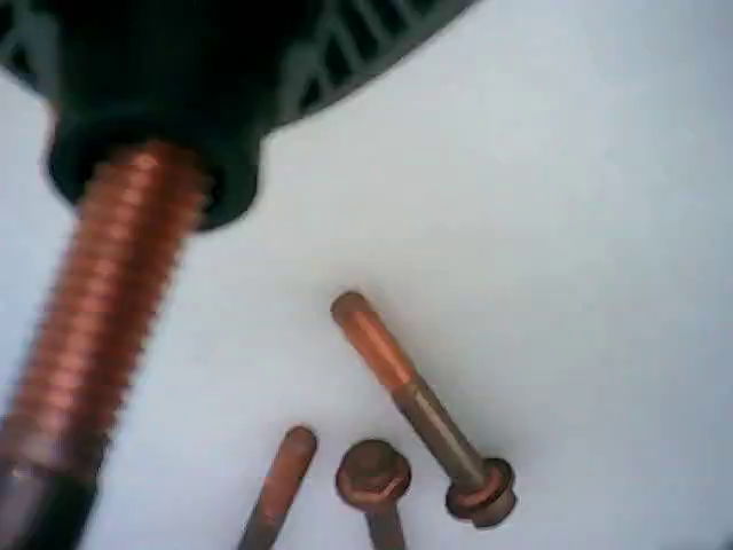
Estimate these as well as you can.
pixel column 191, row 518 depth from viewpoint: 20.4 cm
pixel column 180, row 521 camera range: 20.4 cm
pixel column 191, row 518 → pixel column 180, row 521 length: 0.5 cm
